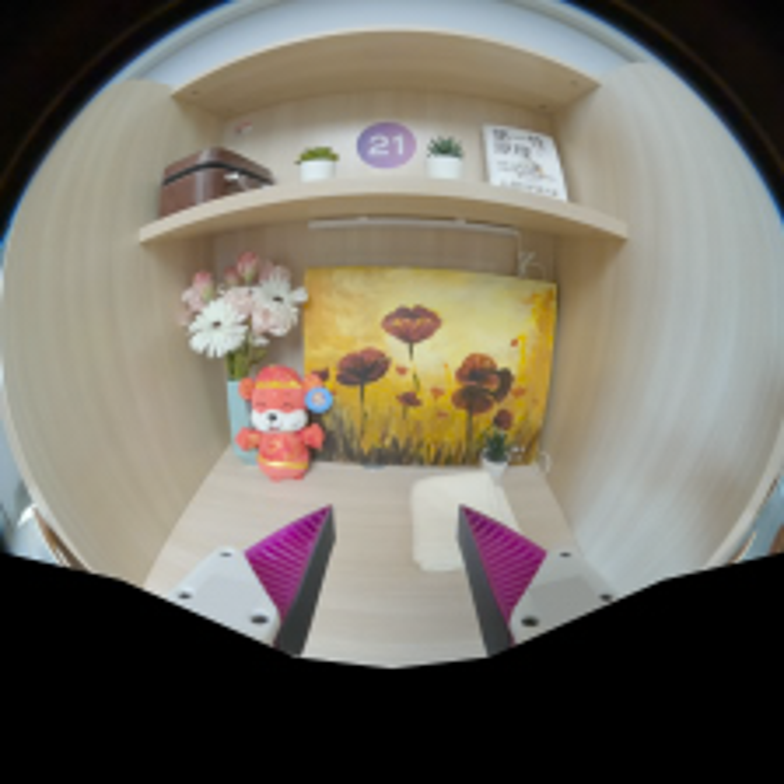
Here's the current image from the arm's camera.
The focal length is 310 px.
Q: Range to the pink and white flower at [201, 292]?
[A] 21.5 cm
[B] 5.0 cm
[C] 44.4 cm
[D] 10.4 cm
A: C
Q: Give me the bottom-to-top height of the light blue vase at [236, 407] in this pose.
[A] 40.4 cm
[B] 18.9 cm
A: B
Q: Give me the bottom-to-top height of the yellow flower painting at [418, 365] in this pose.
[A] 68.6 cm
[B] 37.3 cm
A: B
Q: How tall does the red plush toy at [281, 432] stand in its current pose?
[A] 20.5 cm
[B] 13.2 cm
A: A
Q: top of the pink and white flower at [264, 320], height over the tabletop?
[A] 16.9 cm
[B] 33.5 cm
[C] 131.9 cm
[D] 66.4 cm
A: B
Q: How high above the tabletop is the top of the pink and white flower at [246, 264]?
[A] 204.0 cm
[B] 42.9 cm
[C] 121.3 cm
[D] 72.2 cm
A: B
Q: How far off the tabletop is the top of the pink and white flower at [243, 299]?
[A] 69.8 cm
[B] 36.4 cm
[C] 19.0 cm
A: B
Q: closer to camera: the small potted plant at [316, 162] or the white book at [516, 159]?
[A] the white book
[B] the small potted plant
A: B
